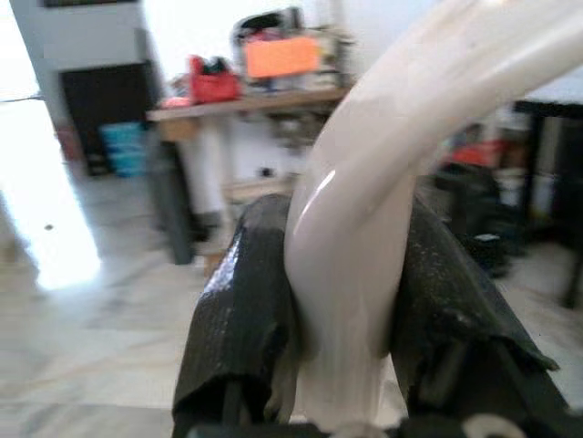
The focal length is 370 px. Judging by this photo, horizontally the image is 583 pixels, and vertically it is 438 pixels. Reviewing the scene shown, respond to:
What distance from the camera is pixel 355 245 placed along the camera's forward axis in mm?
57

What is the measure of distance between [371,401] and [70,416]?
1.071m

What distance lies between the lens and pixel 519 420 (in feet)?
0.222

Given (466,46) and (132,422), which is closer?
(466,46)

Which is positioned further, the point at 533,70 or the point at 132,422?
the point at 132,422

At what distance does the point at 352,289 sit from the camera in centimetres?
6.0

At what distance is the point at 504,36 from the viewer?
2.40 inches

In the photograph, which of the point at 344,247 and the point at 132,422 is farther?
the point at 132,422

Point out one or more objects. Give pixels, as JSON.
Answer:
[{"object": "curved white dustpan handle", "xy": [364, 228]}]

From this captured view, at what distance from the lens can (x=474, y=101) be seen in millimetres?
64

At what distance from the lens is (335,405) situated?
0.082 m

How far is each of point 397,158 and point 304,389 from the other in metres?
0.054

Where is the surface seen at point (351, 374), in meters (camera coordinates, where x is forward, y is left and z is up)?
(0.075, -0.012, -0.033)

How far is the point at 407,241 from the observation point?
0.069 m

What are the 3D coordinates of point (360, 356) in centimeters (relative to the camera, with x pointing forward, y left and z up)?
(7.1, -1.3, -2.8)

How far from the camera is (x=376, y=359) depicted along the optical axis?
7.4 cm

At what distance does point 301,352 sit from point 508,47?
65 millimetres

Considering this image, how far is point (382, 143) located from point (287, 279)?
30 mm
